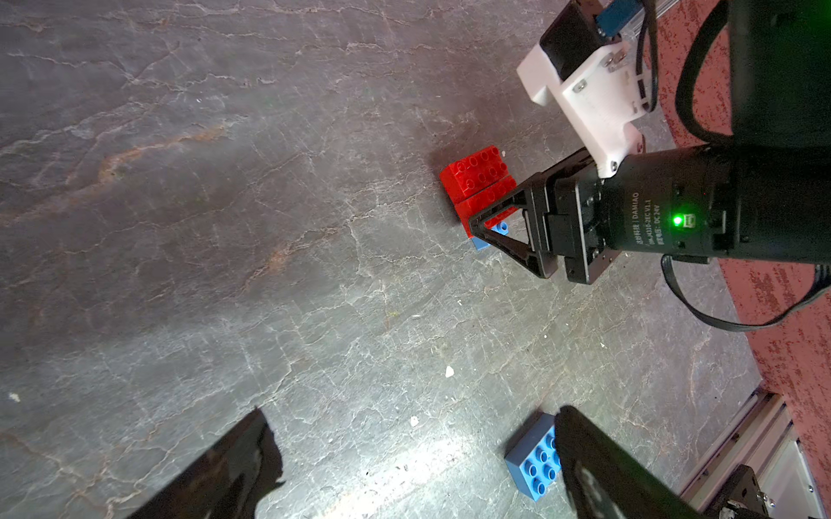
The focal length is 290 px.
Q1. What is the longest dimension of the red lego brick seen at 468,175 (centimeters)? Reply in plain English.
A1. A ruler laid along the red lego brick seen at 468,175 would read about 6.3 cm.

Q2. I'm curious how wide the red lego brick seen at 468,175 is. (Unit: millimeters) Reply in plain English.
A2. The red lego brick seen at 468,175 is roughly 32 mm across.

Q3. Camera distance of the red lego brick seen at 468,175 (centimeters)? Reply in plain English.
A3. Along the camera's viewing axis, the red lego brick seen at 468,175 is 27.1 cm out.

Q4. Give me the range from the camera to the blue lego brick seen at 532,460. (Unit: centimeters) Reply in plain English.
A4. From where the picture was taken, the blue lego brick seen at 532,460 is about 25.5 cm away.

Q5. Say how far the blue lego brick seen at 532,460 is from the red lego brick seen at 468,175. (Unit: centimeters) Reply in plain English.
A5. The distance separating the blue lego brick seen at 532,460 and the red lego brick seen at 468,175 is roughly 24.3 cm.

